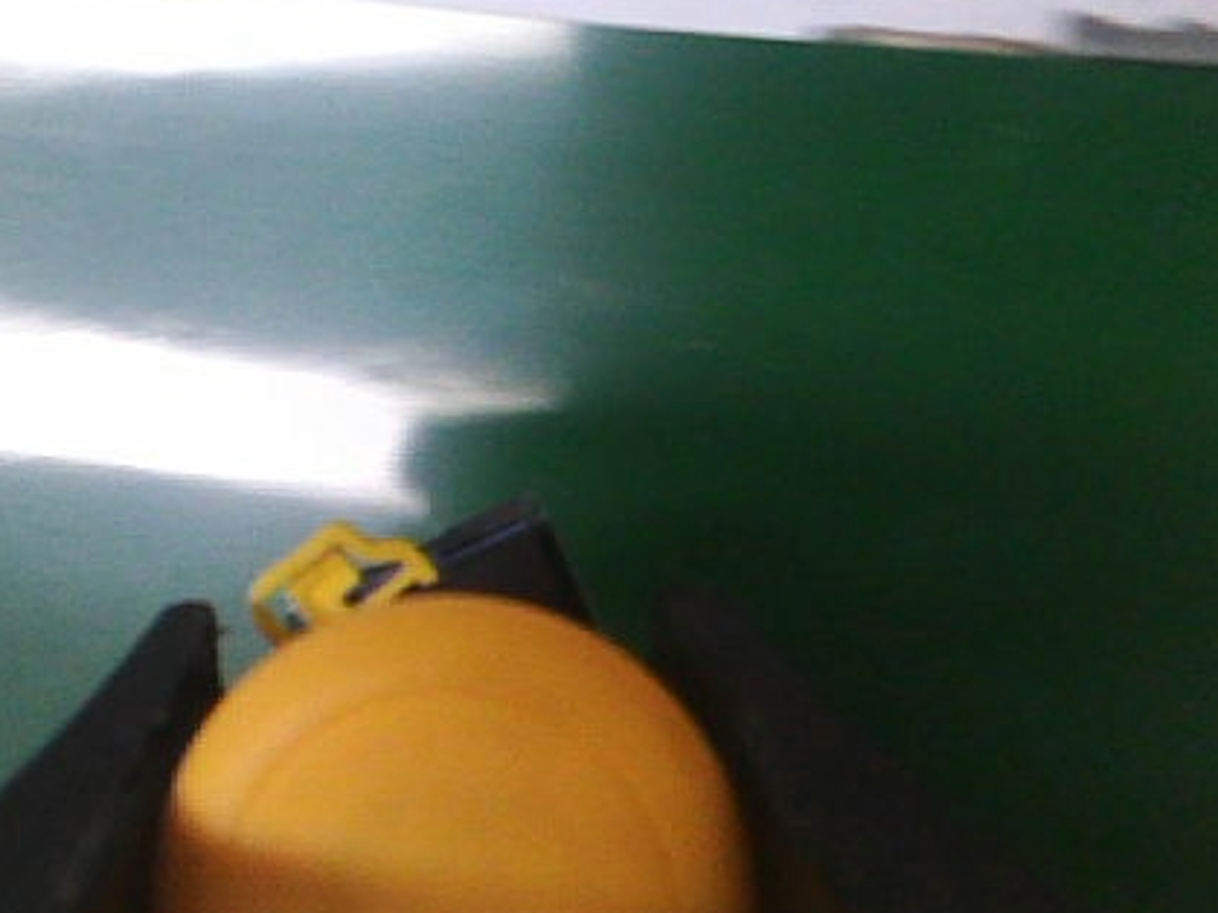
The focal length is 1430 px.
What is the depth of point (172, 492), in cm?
20.4
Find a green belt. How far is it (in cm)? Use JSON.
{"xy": [963, 385], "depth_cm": 19.8}
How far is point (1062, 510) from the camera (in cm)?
19.6
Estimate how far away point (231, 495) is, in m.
0.20
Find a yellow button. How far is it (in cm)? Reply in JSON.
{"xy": [454, 833], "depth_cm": 8.3}
